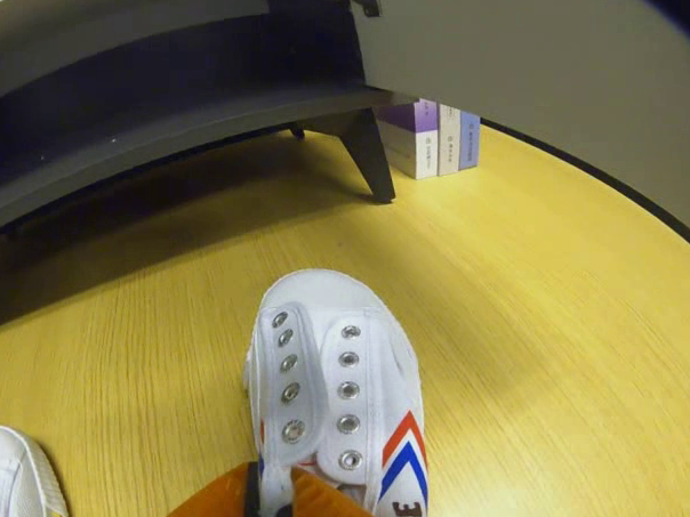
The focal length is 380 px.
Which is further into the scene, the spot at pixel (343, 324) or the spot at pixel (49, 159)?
My answer is the spot at pixel (49, 159).
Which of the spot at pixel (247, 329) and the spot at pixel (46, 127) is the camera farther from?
It would be the spot at pixel (46, 127).
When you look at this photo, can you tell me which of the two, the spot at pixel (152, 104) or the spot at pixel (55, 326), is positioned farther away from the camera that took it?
the spot at pixel (152, 104)
